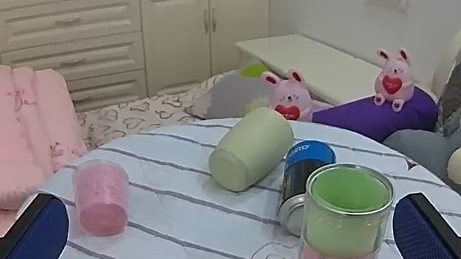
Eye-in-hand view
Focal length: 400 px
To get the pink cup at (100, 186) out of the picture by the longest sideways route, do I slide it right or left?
Right.
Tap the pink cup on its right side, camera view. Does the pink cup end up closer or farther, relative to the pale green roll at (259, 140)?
Farther.
